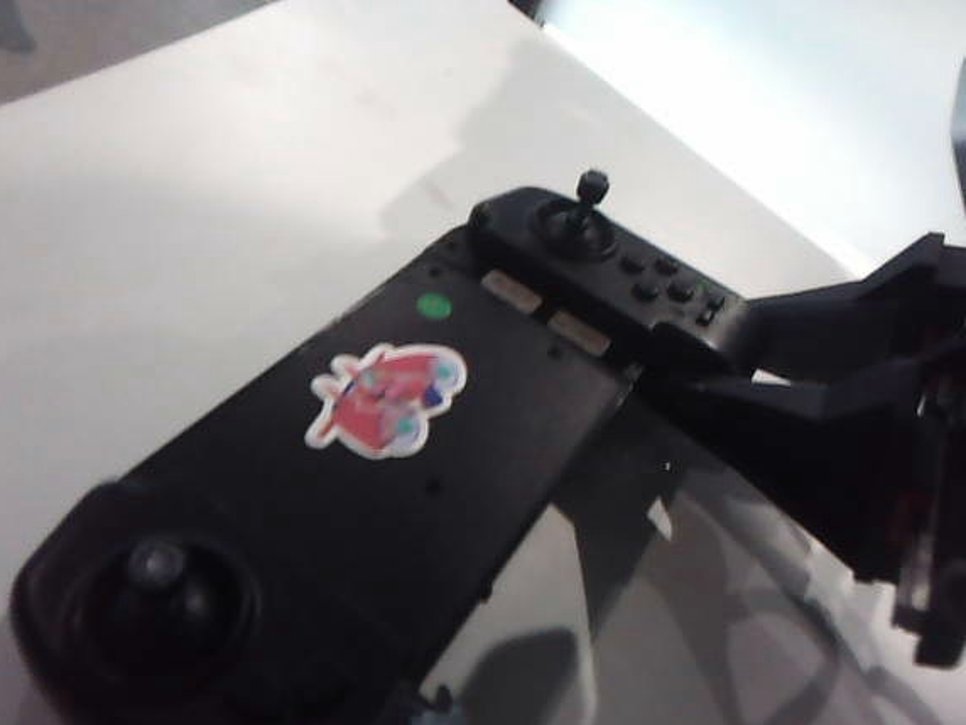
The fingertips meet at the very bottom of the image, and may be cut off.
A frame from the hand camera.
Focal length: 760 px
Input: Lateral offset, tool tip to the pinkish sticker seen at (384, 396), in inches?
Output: Left: 0.9 in
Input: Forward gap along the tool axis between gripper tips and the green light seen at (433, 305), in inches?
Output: 6.4 in
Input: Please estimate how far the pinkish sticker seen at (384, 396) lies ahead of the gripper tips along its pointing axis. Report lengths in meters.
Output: 0.125 m
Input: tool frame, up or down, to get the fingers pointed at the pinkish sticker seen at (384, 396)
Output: Down
